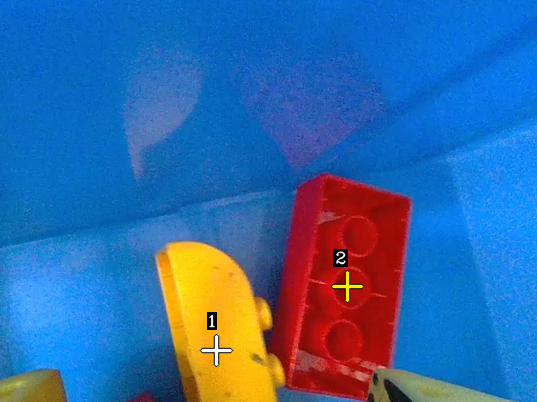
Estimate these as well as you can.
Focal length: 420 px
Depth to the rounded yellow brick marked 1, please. 103mm
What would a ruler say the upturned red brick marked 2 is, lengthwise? 63mm
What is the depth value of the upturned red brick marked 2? 124mm
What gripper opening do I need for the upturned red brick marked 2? 35mm
